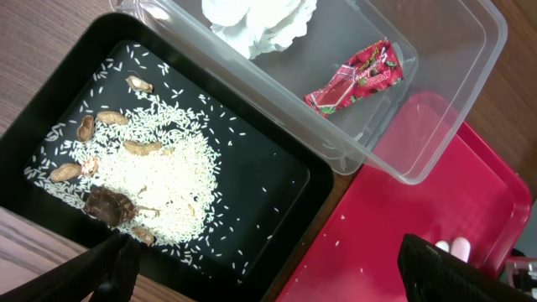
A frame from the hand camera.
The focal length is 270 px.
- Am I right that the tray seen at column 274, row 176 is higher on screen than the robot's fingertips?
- Yes
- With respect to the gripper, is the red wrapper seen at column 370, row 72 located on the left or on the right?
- Right
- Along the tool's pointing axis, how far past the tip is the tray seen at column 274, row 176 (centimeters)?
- 20.0 cm
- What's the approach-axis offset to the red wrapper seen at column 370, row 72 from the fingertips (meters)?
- 0.257 m
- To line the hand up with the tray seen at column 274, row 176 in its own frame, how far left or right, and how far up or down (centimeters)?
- Right by 0.7 cm and down by 9.2 cm
